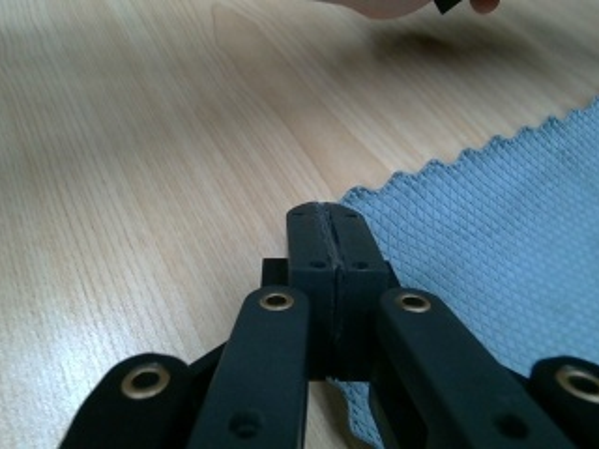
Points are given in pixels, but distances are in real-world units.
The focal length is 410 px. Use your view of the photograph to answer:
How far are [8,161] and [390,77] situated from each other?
0.153 m

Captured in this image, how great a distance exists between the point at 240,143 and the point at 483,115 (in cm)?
10.2

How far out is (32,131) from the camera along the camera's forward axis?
146 mm

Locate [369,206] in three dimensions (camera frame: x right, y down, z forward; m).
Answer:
(0.020, -0.005, 0.115)

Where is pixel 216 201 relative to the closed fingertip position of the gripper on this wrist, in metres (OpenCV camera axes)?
(-0.034, -0.014, 0.024)

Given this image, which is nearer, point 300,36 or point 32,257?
point 32,257

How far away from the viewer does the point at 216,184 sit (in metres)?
0.140

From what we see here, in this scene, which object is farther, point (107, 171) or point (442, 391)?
point (107, 171)

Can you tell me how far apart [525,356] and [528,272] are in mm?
33

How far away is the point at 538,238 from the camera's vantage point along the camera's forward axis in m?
0.139

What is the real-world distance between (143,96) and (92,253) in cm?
7.1

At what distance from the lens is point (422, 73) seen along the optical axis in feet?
0.598

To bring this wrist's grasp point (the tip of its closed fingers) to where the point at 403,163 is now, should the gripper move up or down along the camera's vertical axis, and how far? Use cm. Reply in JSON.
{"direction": "up", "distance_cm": 2.9}

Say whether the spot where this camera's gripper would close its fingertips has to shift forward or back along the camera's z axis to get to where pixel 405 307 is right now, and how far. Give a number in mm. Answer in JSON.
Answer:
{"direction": "back", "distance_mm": 43}

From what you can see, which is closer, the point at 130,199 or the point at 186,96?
the point at 130,199

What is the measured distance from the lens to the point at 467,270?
0.383 feet

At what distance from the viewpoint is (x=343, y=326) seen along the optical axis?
7.6 centimetres

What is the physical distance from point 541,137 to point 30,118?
0.654 feet

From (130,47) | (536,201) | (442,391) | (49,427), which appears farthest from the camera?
(130,47)

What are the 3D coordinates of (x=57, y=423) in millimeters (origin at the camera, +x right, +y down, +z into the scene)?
(-60, 49, 98)

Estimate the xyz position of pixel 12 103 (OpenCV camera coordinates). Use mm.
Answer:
(-111, -47, 153)

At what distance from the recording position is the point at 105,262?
121 mm

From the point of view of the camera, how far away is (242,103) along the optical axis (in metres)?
0.163

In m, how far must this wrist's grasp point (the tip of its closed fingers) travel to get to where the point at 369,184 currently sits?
0.044

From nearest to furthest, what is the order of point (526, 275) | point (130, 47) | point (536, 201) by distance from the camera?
point (526, 275)
point (536, 201)
point (130, 47)

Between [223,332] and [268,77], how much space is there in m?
0.110

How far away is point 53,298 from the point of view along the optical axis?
0.114m
